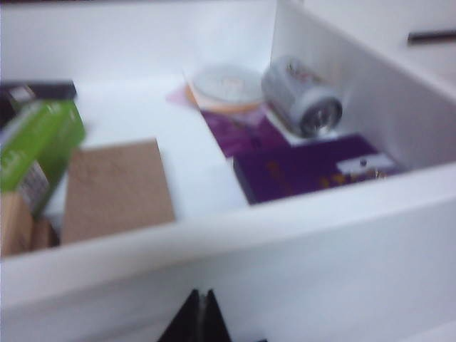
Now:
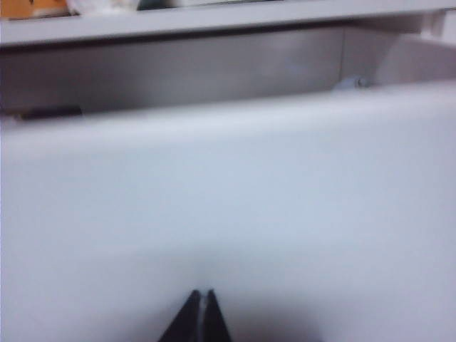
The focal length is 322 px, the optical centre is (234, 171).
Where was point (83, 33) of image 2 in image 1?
out of view
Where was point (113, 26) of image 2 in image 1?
out of view
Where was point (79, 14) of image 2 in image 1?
out of view
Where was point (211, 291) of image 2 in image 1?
on the gripper
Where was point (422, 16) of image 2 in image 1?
out of view
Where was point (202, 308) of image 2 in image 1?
on the gripper
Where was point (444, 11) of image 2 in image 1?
out of view
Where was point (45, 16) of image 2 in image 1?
out of view
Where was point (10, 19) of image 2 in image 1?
out of view
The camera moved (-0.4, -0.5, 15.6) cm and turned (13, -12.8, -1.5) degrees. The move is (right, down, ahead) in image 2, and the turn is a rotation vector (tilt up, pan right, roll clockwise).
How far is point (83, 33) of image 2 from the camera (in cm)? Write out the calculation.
Same point in image 1: out of view, so can't triangulate
Depth ~ 30.2 cm
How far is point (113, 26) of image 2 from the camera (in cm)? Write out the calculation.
Same point in image 1: out of view, so can't triangulate
Depth ~ 30.3 cm
